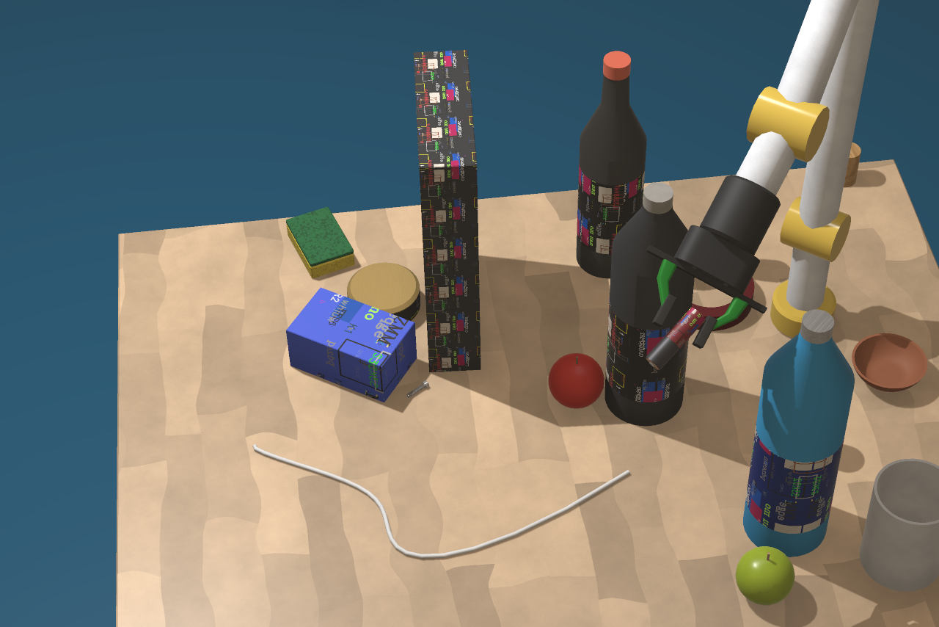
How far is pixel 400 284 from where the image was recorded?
2.236 meters

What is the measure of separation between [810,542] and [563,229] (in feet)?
1.798

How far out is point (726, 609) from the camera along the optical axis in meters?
1.955

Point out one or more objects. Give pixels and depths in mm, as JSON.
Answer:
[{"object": "bottle", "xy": [637, 310], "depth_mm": 1998}]

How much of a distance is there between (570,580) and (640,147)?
50.3 cm

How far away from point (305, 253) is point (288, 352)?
0.158 meters

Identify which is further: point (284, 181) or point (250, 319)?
point (284, 181)

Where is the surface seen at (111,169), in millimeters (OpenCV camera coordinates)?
(-625, -250, 3346)

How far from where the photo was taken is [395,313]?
2.212 metres

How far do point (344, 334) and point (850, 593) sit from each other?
62.0 centimetres

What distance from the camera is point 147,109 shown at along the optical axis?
3457 mm

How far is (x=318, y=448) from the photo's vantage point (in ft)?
6.929

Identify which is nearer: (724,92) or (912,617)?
(912,617)

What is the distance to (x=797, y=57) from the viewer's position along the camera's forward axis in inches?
71.38

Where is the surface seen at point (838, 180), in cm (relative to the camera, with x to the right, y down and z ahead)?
(39.7, -14.3, 206.0)

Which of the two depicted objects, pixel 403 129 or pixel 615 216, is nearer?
pixel 615 216

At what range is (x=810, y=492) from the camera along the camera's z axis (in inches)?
75.68

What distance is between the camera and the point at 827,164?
2.042 m
